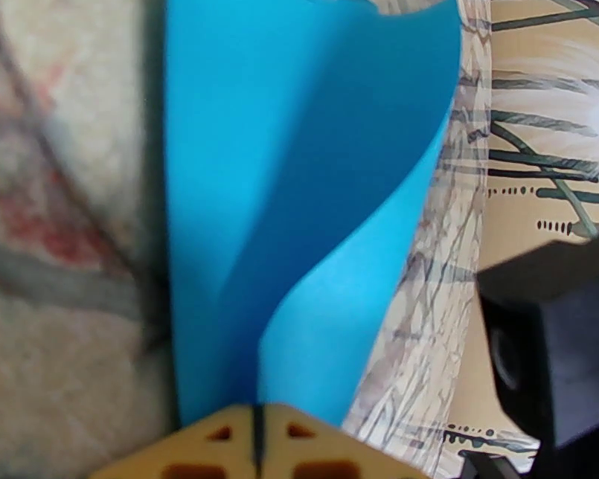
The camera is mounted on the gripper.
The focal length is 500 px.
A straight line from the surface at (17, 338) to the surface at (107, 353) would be 1.8 centimeters long.
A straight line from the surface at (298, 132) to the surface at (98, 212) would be 4.2 centimeters long.
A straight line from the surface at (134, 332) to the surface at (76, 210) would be 2.4 centimeters long.
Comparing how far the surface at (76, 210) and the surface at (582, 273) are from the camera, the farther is the surface at (582, 273).
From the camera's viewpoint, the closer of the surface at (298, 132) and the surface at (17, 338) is the surface at (17, 338).
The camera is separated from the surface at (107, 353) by 7.1 centimeters.
